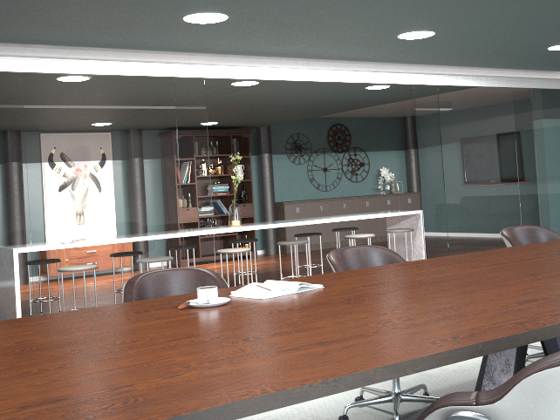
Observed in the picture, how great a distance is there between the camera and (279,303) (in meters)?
2.44

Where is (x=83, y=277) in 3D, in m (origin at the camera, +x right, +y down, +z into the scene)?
(-1.25, 0.43, 5.00)

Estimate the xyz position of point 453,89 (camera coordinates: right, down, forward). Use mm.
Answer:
(1552, -1082, 6841)

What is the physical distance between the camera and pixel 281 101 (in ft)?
28.5

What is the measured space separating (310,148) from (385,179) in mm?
1755

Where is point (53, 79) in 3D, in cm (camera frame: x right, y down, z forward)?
(-143, -83, 490)

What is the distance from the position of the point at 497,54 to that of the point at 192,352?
505 centimetres

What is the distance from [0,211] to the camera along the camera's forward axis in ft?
15.5

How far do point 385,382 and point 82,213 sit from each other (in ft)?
7.24

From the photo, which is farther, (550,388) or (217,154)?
(217,154)

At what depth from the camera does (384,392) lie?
360 cm

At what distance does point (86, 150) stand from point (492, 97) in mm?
3910

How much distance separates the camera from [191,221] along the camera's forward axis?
543cm

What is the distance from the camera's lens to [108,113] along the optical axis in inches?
201

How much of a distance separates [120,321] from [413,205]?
11.9m

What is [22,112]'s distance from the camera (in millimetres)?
4797

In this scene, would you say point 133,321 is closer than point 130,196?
Yes

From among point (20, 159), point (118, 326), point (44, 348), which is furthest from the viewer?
point (20, 159)

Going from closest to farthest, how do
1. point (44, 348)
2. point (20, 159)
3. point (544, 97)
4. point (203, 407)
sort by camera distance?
point (203, 407) → point (44, 348) → point (20, 159) → point (544, 97)

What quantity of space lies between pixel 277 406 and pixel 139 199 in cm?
395

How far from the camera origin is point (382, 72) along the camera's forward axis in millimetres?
6365

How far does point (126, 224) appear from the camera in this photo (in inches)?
203

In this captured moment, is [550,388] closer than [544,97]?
Yes
